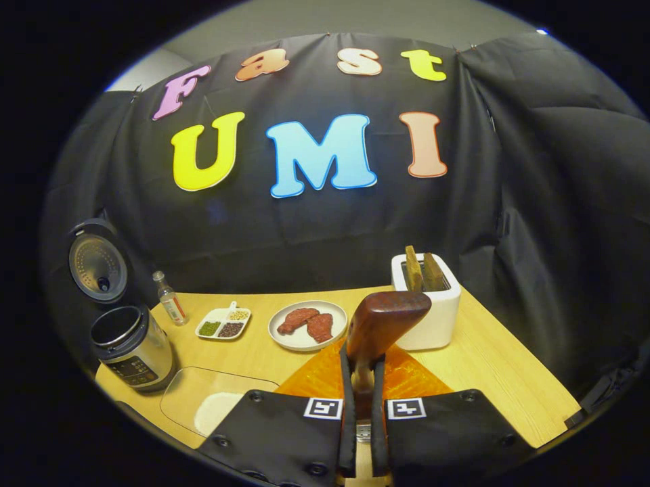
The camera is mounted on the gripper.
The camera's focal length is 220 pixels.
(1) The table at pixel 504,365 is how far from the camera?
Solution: approximately 0.232 metres
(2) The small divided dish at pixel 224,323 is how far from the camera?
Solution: approximately 0.548 metres
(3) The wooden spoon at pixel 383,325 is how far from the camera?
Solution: approximately 0.078 metres
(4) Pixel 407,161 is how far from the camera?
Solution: approximately 0.725 metres
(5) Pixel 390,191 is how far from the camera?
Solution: approximately 0.751 metres
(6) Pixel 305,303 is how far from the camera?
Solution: approximately 0.602 metres
